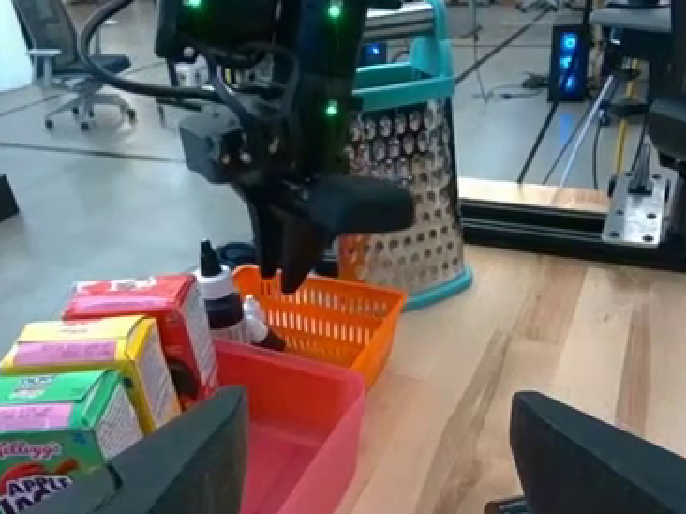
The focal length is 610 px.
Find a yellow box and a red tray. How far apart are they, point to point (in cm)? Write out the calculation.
Yellow box: at (109, 342), depth ~ 31.0 cm
Red tray: at (306, 394), depth ~ 39.4 cm
Difference across the image ~ 10.5 cm
Depth difference = 39.4 - 31.0 = 8.4 cm
Total distance = sqrt(difference across the image**2 + depth difference**2) = sqrt(10.5**2 + 8.4**2) = 13.4 cm
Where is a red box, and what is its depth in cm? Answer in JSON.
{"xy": [164, 299], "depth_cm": 34.9}
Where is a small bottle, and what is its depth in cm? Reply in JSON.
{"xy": [222, 301], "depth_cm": 42.8}
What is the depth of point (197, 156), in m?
0.37
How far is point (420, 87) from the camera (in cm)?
46.7
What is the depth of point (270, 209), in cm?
42.2
